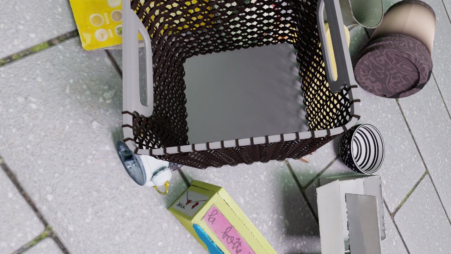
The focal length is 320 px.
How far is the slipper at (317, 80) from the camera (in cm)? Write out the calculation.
Edges: (325, 23), (340, 126)
True size across the view ≈ 23.5 cm
Size in pixels = √((340 − 325)² + (126 − 23)²) = 104 px
Distance = focal length × true size / size in pixels = 320 × 23.5 / 104 = 72.3 cm
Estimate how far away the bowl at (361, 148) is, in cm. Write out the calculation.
Edges: (361, 124), (361, 173)
True size across the view ≈ 12.1 cm
Size in pixels = 173 − 124 = 49 px
Distance = focal length × true size / size in pixels = 320 × 12.1 / 49 = 79.0 cm
